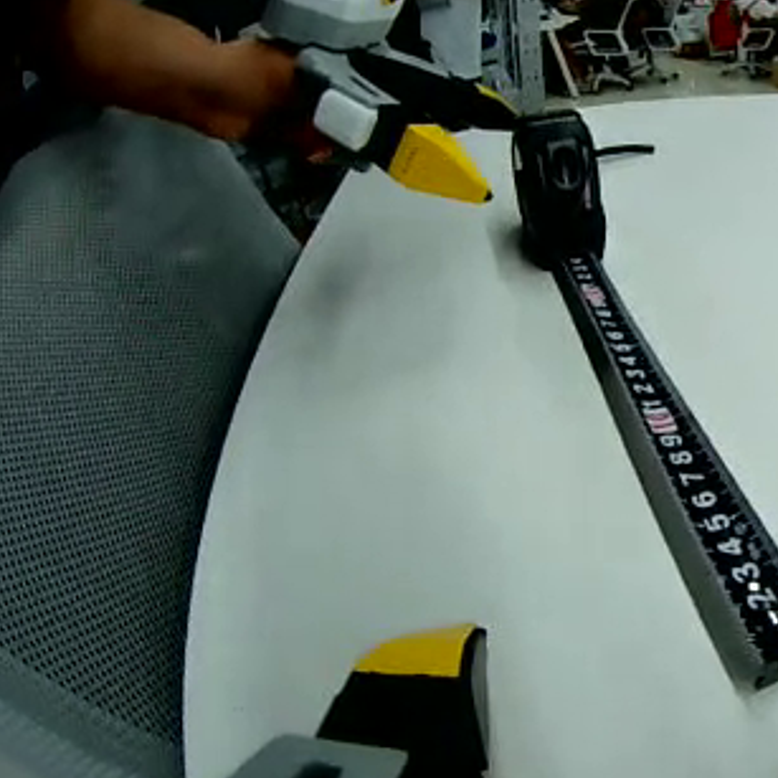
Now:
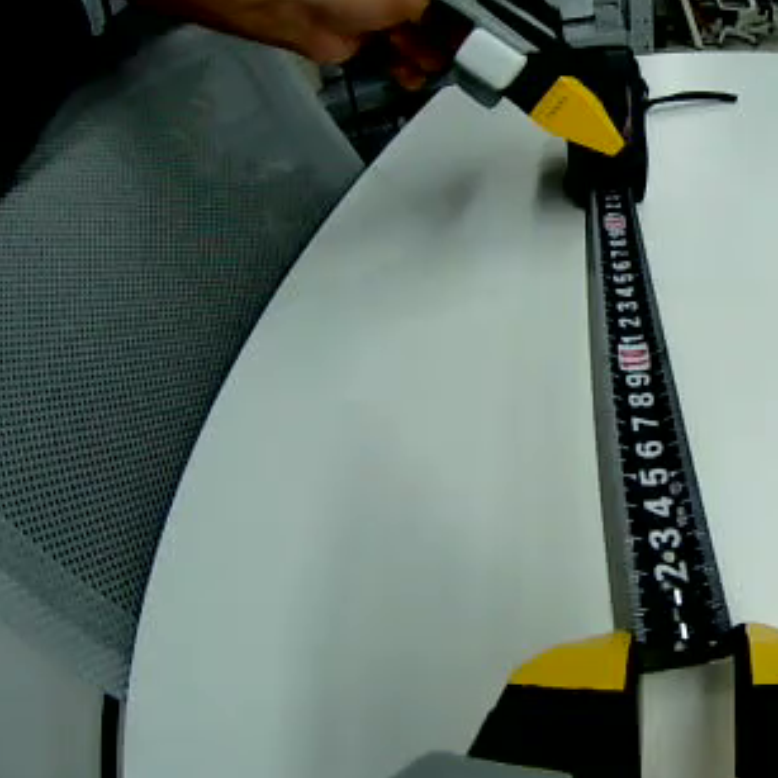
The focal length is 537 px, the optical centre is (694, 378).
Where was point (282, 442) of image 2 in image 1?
[302, 533]
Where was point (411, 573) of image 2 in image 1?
[494, 635]
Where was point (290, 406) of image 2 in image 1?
[299, 496]
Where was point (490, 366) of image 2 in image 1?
[506, 428]
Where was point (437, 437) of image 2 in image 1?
[475, 502]
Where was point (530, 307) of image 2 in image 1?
[527, 368]
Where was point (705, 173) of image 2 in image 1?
[648, 224]
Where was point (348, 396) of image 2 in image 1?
[363, 477]
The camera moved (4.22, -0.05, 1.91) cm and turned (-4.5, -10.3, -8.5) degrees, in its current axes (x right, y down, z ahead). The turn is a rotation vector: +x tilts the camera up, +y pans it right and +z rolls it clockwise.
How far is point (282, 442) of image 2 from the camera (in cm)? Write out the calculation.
In image 1: (302, 533)
Lens distortion: too large to triangulate
Depth ≈ 17.3 cm
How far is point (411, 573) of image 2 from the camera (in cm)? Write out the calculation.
In image 1: (494, 635)
Lens distortion: too large to triangulate
Depth ≈ 14.2 cm
